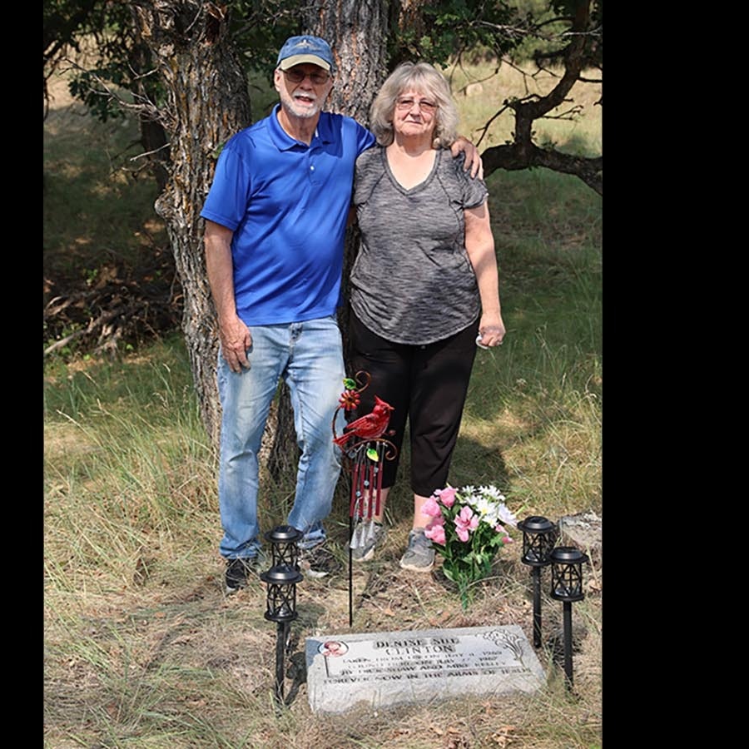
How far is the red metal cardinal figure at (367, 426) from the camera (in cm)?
446.5
